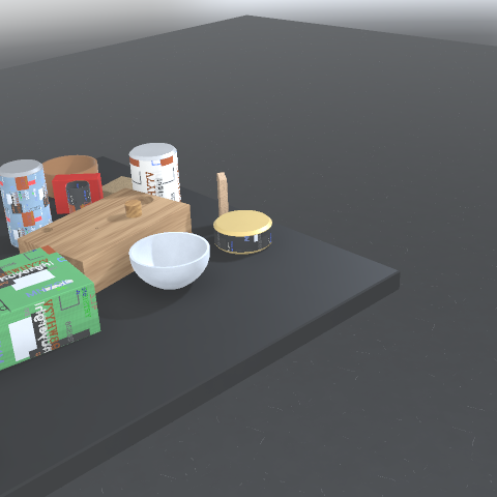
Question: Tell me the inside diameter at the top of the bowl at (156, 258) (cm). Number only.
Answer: 10.0

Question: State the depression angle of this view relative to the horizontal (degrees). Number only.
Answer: 26

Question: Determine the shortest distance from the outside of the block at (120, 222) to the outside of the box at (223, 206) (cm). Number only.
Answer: 4.7

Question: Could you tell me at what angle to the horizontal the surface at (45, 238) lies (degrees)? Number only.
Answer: 0

